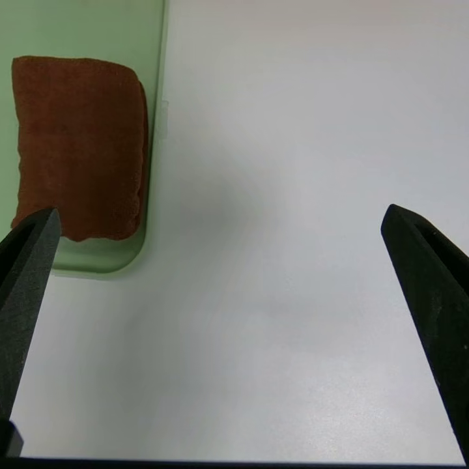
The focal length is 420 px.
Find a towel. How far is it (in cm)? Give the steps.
Location: (79, 144)
Endpoints: (79, 58), (80, 240)
Span in pixels = √((80 - 79)² + (240 - 58)²) = 182 px
Real span ≈ 12.1 cm
Depth = focal length × real span / span in pixels = 420 × 12.1 / 182 = 27.9 cm
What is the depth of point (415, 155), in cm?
30.0
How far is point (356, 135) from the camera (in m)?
0.308
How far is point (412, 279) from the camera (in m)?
0.102
